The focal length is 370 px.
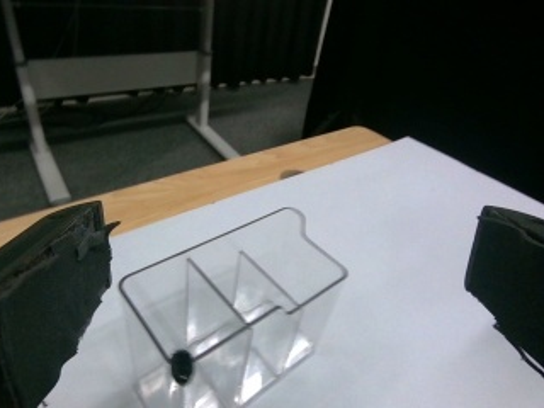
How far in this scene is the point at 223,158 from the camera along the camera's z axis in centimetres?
169.3

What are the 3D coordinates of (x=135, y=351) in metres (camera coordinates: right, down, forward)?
(-0.077, 0.082, 0.202)

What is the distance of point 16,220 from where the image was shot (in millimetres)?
370

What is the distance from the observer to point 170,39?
184.0cm

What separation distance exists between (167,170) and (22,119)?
86.6cm

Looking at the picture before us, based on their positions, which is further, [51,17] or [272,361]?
[51,17]

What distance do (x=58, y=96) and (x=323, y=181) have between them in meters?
1.38

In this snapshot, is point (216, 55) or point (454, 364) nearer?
point (454, 364)

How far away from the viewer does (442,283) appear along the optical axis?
37.3cm

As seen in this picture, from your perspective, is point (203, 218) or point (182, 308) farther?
point (203, 218)

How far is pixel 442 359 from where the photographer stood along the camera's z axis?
30.0 cm

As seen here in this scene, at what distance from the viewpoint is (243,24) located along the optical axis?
2156 mm

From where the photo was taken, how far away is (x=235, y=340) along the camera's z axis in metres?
0.18

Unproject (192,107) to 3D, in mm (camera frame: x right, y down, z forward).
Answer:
(-459, -555, 2110)

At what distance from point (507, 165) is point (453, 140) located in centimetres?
18.3

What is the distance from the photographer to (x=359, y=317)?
321 mm

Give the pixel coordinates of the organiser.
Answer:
(242,298)

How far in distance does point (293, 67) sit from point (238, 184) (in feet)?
7.50
